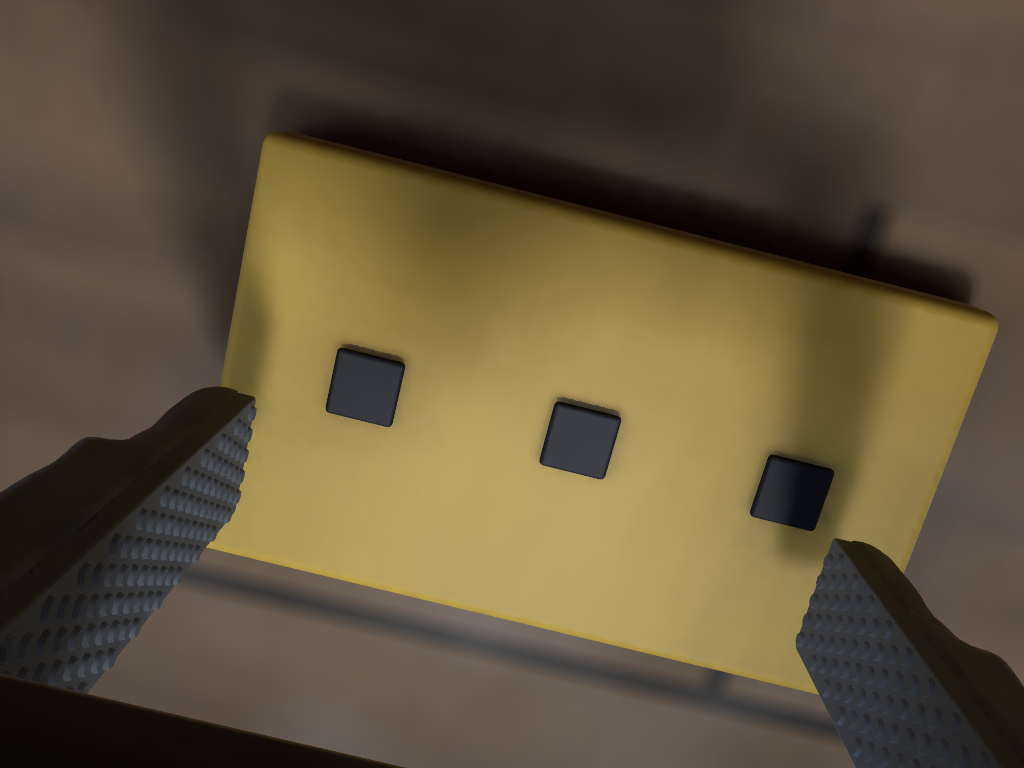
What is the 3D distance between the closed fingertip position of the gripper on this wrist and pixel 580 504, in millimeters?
21

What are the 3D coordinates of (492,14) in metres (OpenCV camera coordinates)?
(-0.004, -0.074, 0.192)

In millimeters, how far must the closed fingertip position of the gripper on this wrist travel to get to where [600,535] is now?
25

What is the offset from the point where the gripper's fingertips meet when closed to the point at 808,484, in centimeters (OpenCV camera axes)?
(5.7, -0.6, 1.3)

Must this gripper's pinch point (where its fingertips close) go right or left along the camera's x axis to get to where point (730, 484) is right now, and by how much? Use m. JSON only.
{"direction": "right", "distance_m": 0.041}

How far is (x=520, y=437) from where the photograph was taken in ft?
0.651

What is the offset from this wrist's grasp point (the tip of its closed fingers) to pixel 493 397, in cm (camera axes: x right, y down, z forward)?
(-0.8, -2.4, 1.3)

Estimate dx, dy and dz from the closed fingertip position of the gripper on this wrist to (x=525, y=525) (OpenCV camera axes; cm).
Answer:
(-0.1, 0.3, 2.0)

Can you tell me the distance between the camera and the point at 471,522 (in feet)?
0.668

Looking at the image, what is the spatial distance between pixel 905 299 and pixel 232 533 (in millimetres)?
146

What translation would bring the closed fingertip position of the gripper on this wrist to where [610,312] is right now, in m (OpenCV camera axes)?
(0.016, -0.041, 0.008)

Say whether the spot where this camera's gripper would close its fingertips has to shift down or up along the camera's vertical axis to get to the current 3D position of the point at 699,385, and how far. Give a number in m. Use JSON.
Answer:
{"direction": "up", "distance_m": 0.026}

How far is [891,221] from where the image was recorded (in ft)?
0.656

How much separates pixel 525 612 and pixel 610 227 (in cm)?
8.4

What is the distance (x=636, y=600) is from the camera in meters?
0.207

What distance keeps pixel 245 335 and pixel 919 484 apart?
0.463ft

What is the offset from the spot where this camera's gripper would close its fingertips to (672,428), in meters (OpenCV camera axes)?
(0.029, -0.018, 0.013)

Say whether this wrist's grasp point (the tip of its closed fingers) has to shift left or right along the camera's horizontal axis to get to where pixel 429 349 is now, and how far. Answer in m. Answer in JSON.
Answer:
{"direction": "left", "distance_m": 0.021}

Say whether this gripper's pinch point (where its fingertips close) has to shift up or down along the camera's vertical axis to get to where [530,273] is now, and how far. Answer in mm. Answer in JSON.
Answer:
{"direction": "up", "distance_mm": 48}

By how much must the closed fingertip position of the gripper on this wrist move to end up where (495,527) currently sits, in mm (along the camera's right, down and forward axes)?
(-7, 4, 20)
